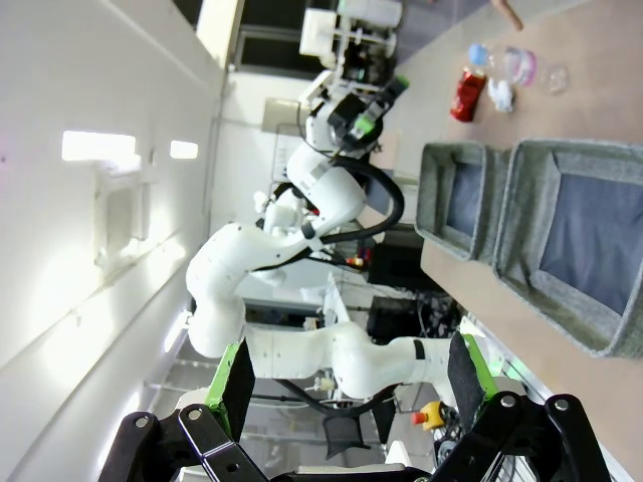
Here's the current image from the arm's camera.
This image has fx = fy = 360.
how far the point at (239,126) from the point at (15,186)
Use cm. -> 399.1cm
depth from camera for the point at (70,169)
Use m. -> 1.893m
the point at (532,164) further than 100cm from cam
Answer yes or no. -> no
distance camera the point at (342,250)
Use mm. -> 2280mm
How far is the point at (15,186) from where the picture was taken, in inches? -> 55.2in
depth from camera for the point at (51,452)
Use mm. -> 1655mm
